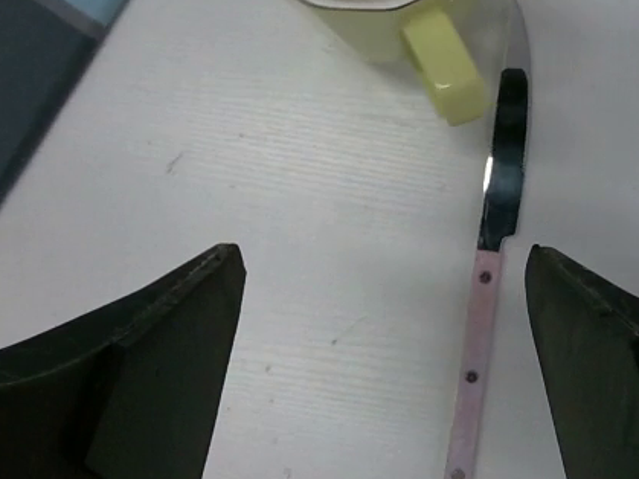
Which half of the picture would contain the pink riveted handle, left or right, after a flip that keeps the top and bottom edges where they are?
[a] left
[b] right
a
Poking the pink riveted handle so it moves toward the image's vertical centre line: right or left side?
[a] right
[b] left
a
